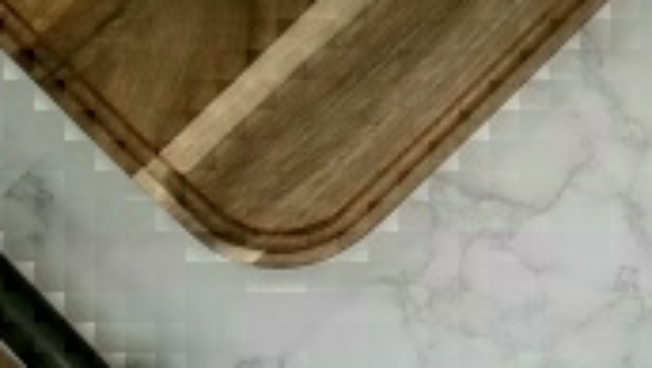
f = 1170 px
Question: Can you tell how far the surface at x=259, y=66 is from the camera? Give it in cm. Use a full sentence.
Answer: The surface at x=259, y=66 sits 52.2 centimeters from the camera.

Question: Say the depth of the surface at x=634, y=70. Give it in cm. Use a full sentence.
Answer: In camera coordinates, the surface at x=634, y=70 has a depth of 51.5 centimeters.

Question: Camera distance of the surface at x=142, y=115? Give it in cm. Use a full sentence.
Answer: From the viewpoint of this photo, the surface at x=142, y=115 is 53.1 centimeters away.

Question: How far away from the viewer does the surface at x=403, y=237 sit? Give it in cm. Use a full sentence.
Answer: From the viewpoint of this photo, the surface at x=403, y=237 is 53.5 centimeters away.

Question: the depth at the surface at x=612, y=210? Give it in cm. Use a full sentence.
Answer: The surface at x=612, y=210 lies at roughly 52.2 centimeters from the camera.

Question: Length of the straight line joining the surface at x=229, y=146 and the surface at x=612, y=210? Give it in cm. Use a full sentence.
Answer: A string stretched from the surface at x=229, y=146 to the surface at x=612, y=210 would measure 17.3 centimeters.

Question: the depth at the surface at x=229, y=146? Give it in cm. Use a full sentence.
Answer: Along the camera's viewing axis, the surface at x=229, y=146 is 52.7 centimeters out.

